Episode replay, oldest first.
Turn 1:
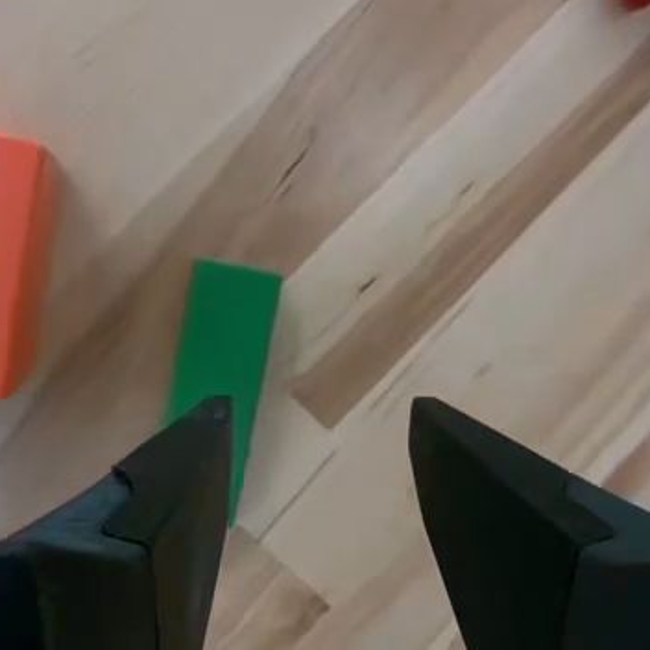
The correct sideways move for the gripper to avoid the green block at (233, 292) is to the right.
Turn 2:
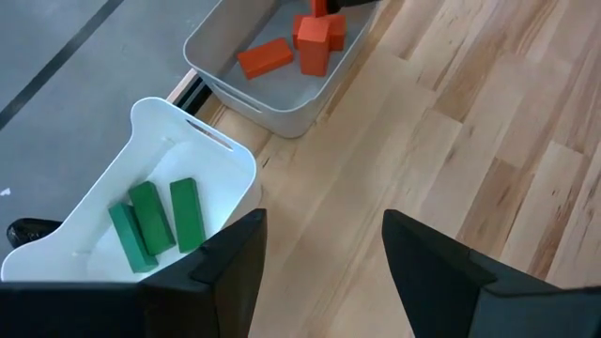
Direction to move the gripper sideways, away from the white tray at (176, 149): right.
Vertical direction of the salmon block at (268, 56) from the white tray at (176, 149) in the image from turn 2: up
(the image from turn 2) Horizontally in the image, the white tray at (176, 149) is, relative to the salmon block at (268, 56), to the left.
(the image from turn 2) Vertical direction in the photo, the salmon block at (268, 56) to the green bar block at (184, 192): down.
